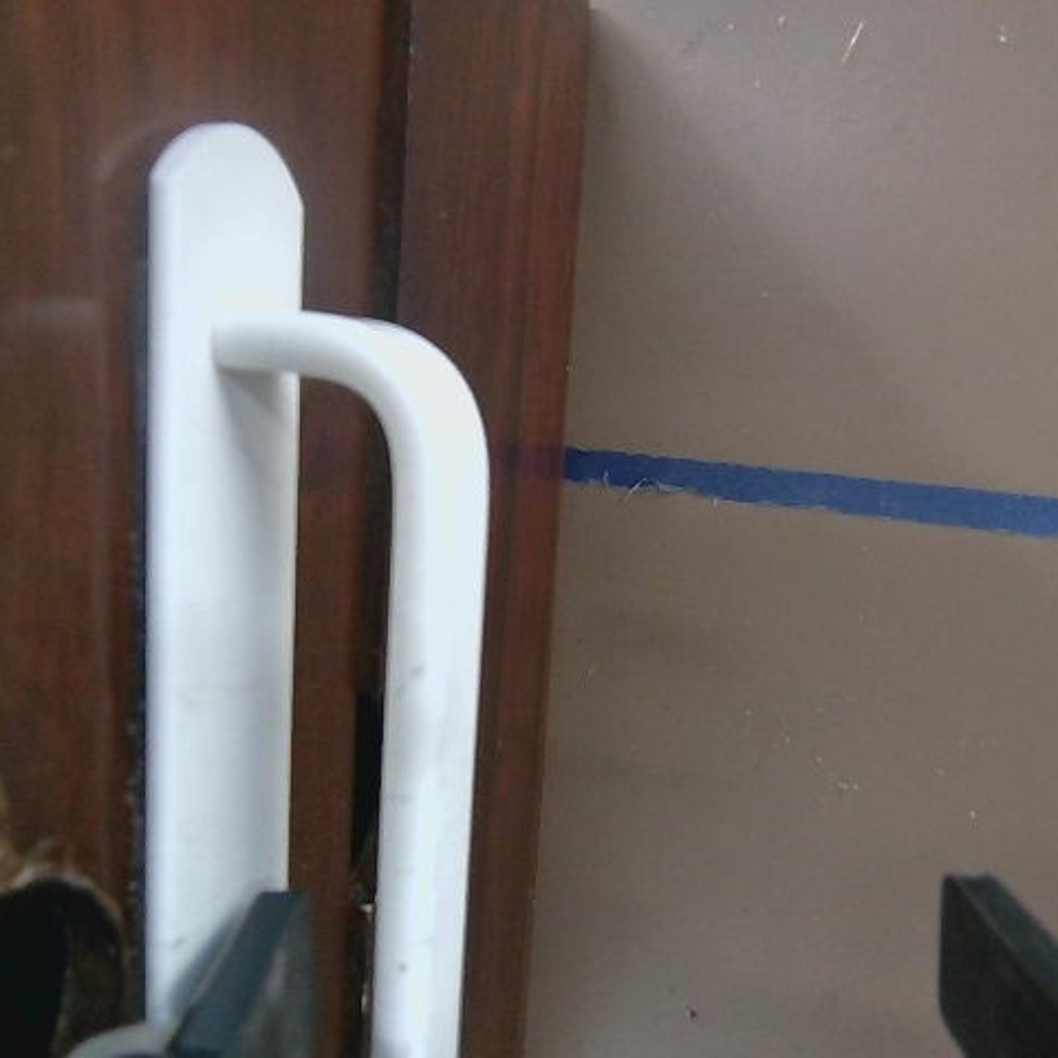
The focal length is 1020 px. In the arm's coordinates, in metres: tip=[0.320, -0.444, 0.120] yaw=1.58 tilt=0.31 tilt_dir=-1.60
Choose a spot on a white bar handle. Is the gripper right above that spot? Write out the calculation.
White bar handle: at (426, 662)
Going straight down, the gripper lands at: (729, 708)
Gap right in the picture: about -0.012 m
Gap up in the picture: about 0.047 m
Picture right, in the arm's axes = (cos(yaw), sin(yaw)) = (cos(1.58), sin(1.58)) = (-0.009, 1.000)
Picture up, in the arm's axes = (-sin(yaw), cos(yaw)) = (-1.000, -0.009)
Move = gap right * picture right + gap up * picture up = -0.012 * (-0.009, 1.000) + 0.047 * (-1.000, -0.009) = (-0.047, -0.012) m
Goal = tip + move = (0.320, -0.444) + (-0.047, -0.012) = (0.273, -0.456) m
Length of the move = sqrt((-0.047)^2 + (-0.012)^2) = 0.049 m
Lined up (within 0.02 m)? 0.049 >= 0.02, so no
